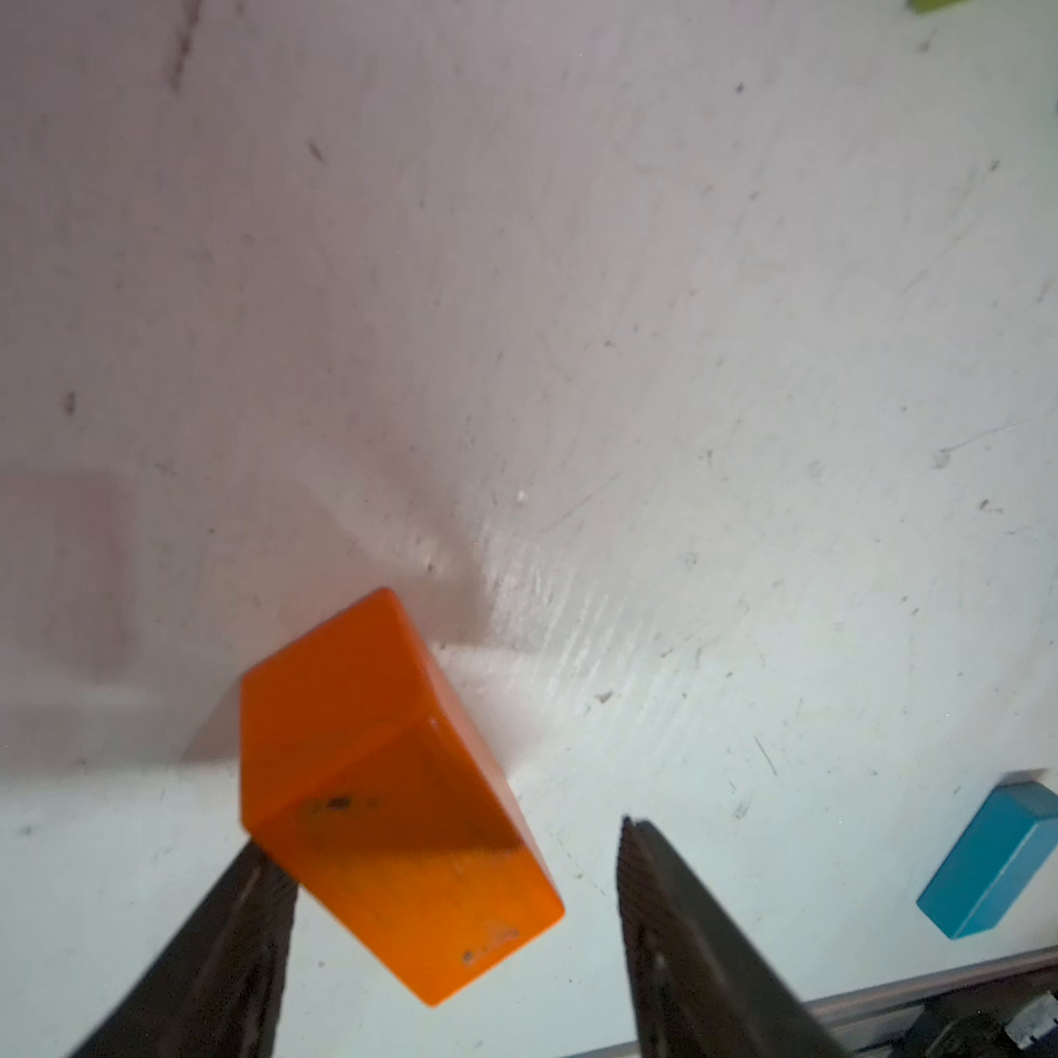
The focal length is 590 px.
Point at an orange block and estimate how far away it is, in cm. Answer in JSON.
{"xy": [381, 809], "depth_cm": 8.1}
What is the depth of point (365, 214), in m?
0.078
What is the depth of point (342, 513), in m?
0.094
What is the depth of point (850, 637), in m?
0.150
